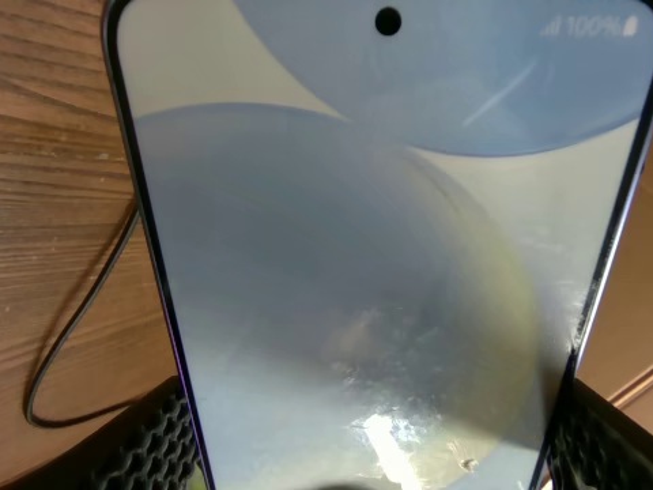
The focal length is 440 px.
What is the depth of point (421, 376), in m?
0.08
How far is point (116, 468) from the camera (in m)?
0.07
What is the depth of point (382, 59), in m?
0.06
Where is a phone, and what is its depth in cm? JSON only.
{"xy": [373, 274], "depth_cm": 7.3}
